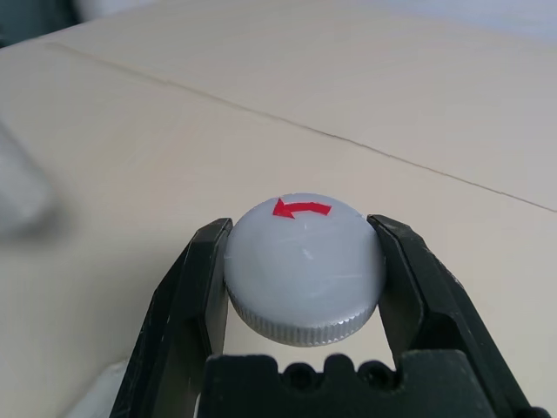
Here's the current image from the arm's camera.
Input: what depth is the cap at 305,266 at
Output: 9.8 cm
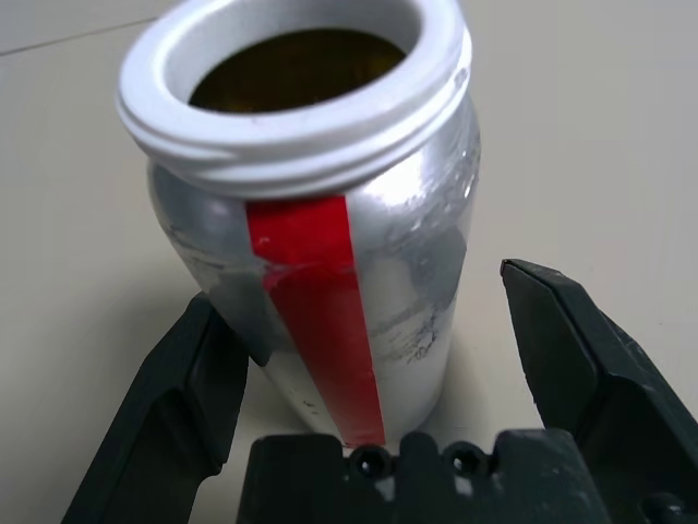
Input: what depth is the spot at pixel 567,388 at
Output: 8.6 cm
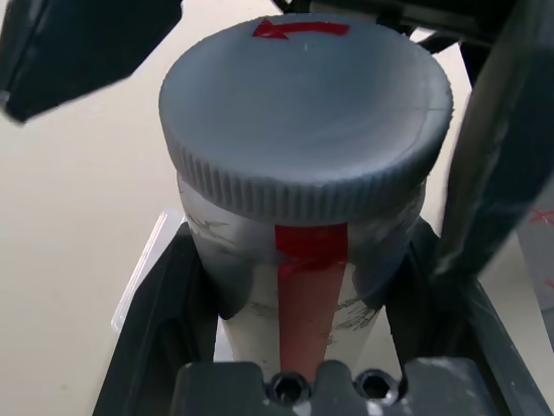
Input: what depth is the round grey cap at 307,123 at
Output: 6.6 cm
